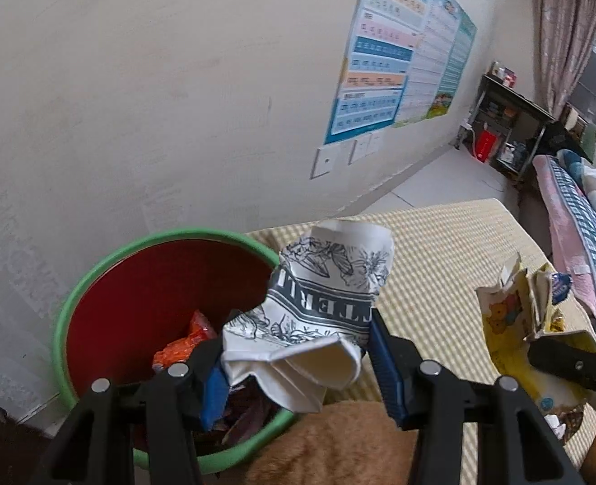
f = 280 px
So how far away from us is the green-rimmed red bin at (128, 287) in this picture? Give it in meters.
0.28
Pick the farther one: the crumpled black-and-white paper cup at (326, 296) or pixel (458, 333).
pixel (458, 333)
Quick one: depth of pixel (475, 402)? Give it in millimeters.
61
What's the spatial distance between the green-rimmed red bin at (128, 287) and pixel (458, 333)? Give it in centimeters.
39
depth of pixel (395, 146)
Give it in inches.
41
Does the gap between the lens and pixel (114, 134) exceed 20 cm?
yep
